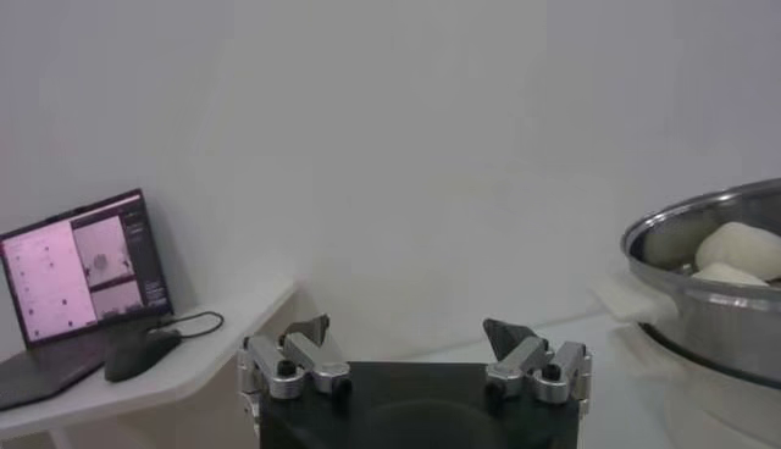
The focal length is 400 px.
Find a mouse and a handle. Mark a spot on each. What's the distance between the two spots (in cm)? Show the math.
Mouse: pixel (139, 352), depth ≈ 53.2 cm
Handle: pixel (636, 303), depth ≈ 34.0 cm
Difference in the image plane ≈ 55.6 cm
Depth difference = 53.2 - 34.0 = 19.2 cm
Total distance = √(difference in the image plane² + depth difference²) = √(55.6² + 19.2²) = 58.8 cm
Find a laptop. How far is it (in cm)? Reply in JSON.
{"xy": [82, 269], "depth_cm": 79.0}
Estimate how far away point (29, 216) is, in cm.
82.7
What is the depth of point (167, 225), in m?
0.785
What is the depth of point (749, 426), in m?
0.302
